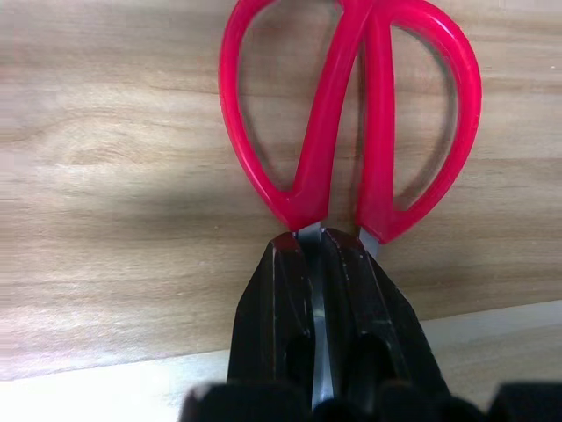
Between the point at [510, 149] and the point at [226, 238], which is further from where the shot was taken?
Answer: the point at [510, 149]
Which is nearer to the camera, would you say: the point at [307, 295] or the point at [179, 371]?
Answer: the point at [307, 295]
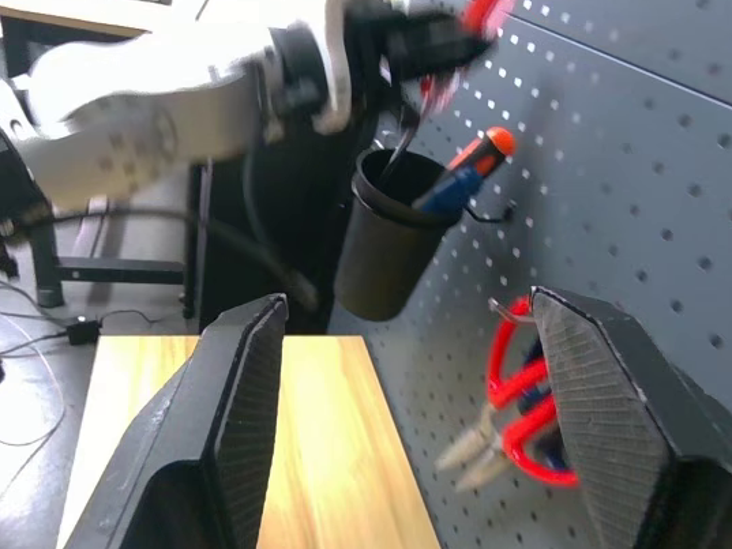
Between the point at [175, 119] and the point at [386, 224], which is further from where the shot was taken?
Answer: the point at [386, 224]
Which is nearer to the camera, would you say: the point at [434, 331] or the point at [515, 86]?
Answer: the point at [515, 86]
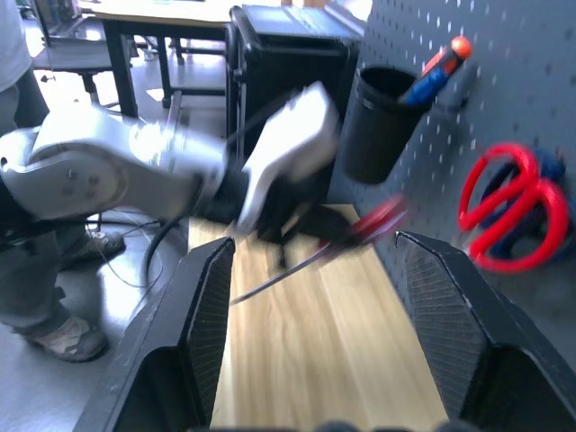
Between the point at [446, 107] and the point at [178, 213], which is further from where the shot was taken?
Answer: the point at [446, 107]
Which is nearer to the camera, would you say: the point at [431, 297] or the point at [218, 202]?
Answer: the point at [431, 297]
